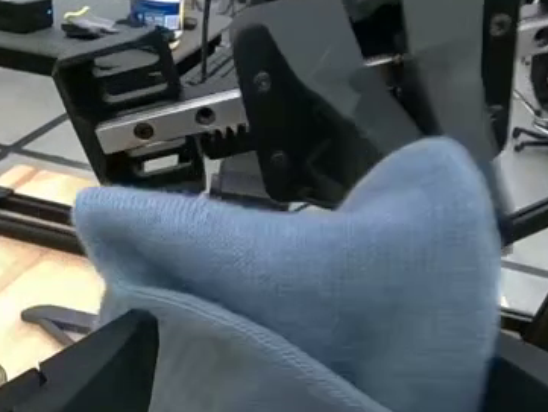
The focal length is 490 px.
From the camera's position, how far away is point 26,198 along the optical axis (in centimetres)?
65.4

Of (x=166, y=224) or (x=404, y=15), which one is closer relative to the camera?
(x=166, y=224)

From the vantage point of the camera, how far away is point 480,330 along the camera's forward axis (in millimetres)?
80

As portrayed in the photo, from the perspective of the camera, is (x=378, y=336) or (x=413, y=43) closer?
(x=378, y=336)

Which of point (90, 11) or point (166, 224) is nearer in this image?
point (166, 224)

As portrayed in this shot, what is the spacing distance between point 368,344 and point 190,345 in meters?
0.033

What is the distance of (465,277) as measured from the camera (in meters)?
0.079

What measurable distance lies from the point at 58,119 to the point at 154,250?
319.5 cm

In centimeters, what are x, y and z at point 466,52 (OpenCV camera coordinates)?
(4.5, -3.6, 12.1)

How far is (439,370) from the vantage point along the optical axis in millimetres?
81

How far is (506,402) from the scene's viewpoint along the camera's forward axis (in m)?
0.077

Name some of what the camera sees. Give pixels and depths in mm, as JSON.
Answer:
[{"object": "cloth", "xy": [325, 285], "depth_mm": 82}]

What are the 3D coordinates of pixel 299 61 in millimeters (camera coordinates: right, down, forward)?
(6, -35, 125)

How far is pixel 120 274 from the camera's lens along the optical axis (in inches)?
3.83

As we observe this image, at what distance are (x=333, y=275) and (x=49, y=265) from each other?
561 millimetres

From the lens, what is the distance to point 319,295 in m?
0.082

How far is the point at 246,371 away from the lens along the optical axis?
0.281 feet

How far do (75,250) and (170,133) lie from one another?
0.494 m
